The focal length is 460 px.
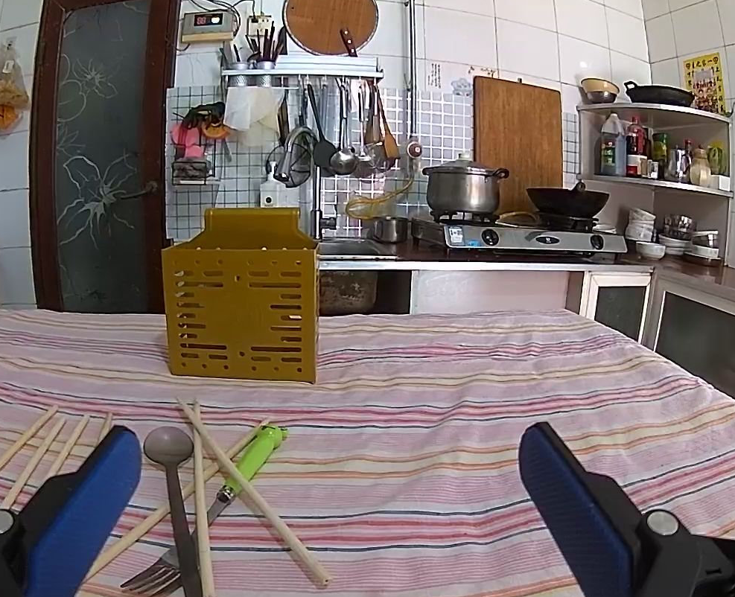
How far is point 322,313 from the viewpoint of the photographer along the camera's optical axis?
4.254 feet

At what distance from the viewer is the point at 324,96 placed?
1.566 metres

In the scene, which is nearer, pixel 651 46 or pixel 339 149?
pixel 339 149

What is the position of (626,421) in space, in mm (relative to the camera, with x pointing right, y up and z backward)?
(221, -104, -336)

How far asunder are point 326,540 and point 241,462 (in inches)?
3.51

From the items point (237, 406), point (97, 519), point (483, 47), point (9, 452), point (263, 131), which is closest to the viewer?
point (97, 519)

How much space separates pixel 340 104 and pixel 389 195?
1.282 ft

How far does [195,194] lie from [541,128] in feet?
4.751

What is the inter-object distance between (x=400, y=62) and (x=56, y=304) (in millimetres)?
1745

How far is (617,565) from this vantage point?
0.200 feet

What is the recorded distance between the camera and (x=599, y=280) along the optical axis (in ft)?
4.451

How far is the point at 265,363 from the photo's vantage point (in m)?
0.439

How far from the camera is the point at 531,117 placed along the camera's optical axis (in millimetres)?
1762

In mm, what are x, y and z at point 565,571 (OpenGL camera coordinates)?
(106, -141, -192)

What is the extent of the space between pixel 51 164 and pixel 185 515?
1859 millimetres

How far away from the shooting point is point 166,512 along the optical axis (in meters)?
0.230

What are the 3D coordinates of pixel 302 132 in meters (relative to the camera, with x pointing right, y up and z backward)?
(-0.222, 0.584, -1.536)

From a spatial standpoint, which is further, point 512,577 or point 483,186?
point 483,186

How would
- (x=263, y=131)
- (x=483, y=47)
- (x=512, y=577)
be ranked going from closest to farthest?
(x=512, y=577) < (x=263, y=131) < (x=483, y=47)

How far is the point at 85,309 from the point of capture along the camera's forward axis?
1.669m

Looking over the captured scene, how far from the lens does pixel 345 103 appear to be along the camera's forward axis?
5.240ft

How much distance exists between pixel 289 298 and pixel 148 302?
1506 mm

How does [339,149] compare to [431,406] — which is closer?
[431,406]
